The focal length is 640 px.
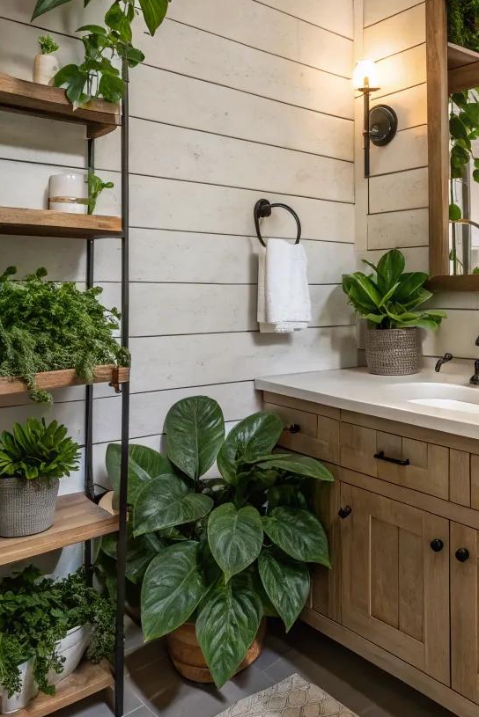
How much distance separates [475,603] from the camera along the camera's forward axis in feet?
5.25

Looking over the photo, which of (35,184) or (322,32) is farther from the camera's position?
(322,32)

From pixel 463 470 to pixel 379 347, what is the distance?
30.0 inches

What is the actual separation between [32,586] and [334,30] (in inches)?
85.5

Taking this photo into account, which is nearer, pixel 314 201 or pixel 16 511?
pixel 16 511

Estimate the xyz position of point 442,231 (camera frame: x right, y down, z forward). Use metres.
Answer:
(0.72, -0.45, 2.16)

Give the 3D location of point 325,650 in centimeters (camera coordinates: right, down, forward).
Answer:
(28, 89, 218)

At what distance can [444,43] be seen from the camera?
2075mm

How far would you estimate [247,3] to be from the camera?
2.13 m

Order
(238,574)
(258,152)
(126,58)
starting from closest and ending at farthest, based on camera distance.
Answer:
(126,58)
(238,574)
(258,152)

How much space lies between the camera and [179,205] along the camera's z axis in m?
2.07

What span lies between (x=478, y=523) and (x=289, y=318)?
0.92m

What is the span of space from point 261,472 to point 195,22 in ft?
4.84

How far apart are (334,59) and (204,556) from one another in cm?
187

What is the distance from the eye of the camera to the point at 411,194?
7.56 ft

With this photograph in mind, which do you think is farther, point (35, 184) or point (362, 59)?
point (362, 59)

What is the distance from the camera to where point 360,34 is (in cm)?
244

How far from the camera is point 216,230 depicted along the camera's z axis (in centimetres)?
216

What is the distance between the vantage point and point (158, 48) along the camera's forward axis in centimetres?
195

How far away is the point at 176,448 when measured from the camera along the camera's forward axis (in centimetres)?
200

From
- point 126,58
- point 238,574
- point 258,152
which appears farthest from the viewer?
point 258,152

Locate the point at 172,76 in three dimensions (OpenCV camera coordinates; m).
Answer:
(-0.22, -0.92, 1.99)

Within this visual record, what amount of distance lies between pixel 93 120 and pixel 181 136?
0.42m
